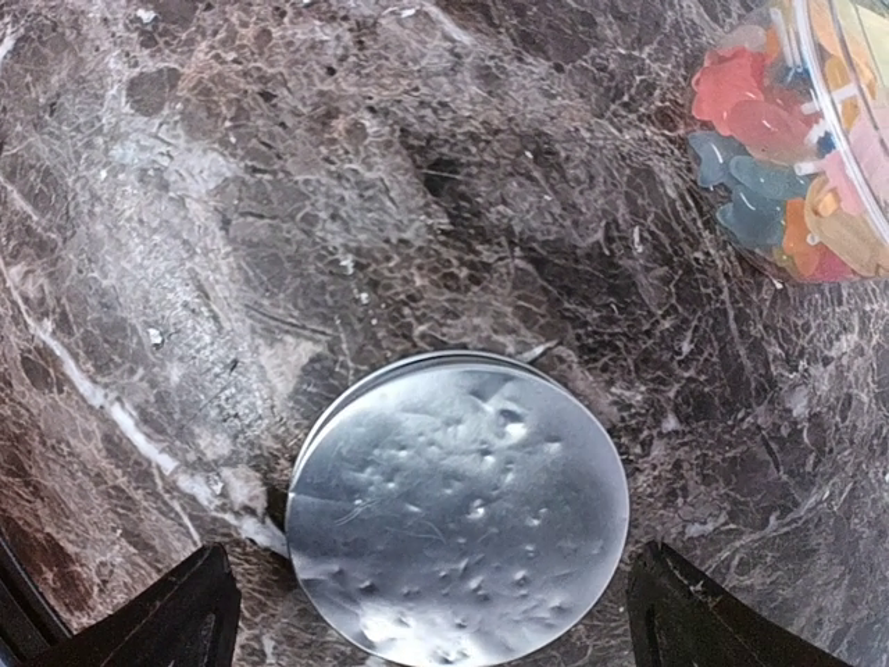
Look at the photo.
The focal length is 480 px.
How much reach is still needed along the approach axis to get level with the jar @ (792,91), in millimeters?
28 mm along the approach axis.
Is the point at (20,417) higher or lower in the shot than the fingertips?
The point at (20,417) is higher in the shot.
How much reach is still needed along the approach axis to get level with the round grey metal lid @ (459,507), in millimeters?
13 mm along the approach axis.
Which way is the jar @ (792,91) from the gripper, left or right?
From what I can see, right.
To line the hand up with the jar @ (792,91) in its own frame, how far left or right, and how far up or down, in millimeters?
It's 79 mm to the right and 103 mm up in the gripper's frame.
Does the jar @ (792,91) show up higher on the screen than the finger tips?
Yes.
